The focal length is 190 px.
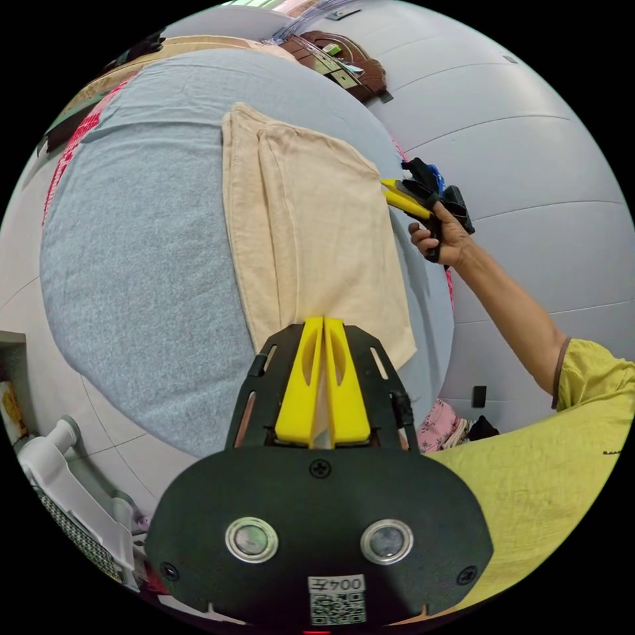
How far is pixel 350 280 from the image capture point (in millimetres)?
292

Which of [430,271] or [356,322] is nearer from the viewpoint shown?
[356,322]

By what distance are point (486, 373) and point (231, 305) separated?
76.74 inches

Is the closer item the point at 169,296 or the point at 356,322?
the point at 169,296

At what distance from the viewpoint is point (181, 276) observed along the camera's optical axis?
0.509ft

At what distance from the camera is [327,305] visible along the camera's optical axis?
25.3 cm

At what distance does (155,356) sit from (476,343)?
1.854 meters

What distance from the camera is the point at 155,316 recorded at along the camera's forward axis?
0.446 feet

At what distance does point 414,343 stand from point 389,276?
197 mm

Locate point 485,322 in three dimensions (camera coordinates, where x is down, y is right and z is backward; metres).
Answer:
(-0.015, 1.316, -1.151)

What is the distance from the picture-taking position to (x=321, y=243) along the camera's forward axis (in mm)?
261

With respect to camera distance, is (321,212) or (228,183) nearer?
(228,183)

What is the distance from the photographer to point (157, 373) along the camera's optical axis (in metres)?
0.131

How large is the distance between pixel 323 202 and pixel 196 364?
29.8cm

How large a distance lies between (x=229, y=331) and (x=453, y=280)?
1616mm

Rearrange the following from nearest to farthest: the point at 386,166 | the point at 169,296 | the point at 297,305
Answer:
the point at 169,296 < the point at 297,305 < the point at 386,166

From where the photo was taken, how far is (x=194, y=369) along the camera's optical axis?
0.518ft

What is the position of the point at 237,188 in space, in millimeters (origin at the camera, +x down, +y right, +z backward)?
(-168, -104, -181)

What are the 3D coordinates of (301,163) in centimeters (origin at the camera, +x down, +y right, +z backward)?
(-27.3, -3.4, -24.8)

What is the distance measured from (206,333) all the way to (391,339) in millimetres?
337

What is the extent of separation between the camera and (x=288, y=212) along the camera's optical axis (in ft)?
0.679

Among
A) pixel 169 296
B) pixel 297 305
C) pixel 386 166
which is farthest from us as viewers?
pixel 386 166

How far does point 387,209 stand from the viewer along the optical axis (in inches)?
16.88
